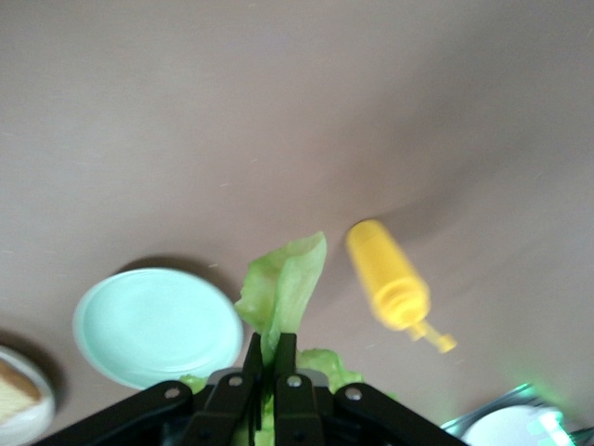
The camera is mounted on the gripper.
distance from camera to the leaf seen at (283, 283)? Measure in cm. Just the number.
15.8
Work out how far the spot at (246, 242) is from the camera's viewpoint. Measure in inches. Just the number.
17.1
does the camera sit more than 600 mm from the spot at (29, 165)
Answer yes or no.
No.
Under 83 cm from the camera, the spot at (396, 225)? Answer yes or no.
Yes.
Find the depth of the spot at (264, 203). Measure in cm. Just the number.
41.5
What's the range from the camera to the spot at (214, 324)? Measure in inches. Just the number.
18.6
